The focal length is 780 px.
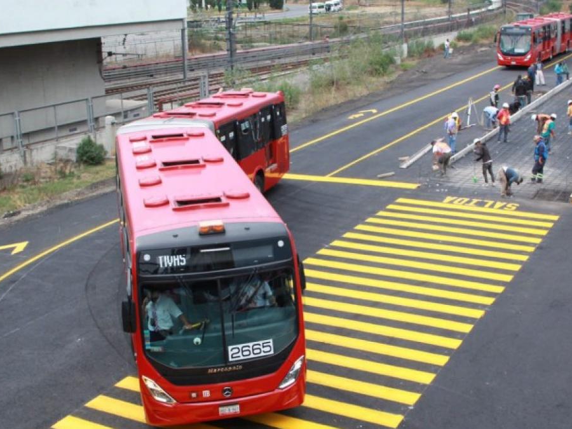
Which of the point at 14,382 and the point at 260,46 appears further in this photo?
the point at 260,46

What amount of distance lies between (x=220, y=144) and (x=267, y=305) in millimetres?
6449

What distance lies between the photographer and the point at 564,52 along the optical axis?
198 ft

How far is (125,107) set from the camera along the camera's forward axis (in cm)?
4105

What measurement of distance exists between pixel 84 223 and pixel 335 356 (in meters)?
11.4

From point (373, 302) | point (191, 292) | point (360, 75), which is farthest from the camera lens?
point (360, 75)

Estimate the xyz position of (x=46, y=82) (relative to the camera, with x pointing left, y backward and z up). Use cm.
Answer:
(1095, -3645, 606)

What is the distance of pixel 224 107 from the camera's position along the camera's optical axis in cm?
2324

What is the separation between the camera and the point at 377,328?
14.9 m

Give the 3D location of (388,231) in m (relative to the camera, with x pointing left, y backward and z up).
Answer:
(-2.77, -21.17, -0.47)

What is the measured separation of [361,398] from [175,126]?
9.76 meters

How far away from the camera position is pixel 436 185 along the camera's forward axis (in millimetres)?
25802

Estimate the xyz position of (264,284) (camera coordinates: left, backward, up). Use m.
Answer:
(0.29, -10.55, -0.94)

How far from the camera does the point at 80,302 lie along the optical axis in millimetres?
16572

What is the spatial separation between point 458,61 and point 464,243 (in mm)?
41105

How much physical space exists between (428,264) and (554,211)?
20.0 ft

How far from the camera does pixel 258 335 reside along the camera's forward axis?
34.7ft

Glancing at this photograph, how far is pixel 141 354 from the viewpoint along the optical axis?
10.6 m

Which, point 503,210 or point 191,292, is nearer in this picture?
point 191,292

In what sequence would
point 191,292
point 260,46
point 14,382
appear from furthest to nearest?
point 260,46 → point 14,382 → point 191,292

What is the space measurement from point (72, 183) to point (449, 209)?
13121mm

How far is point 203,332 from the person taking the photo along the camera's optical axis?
34.2ft

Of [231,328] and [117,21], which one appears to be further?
[117,21]
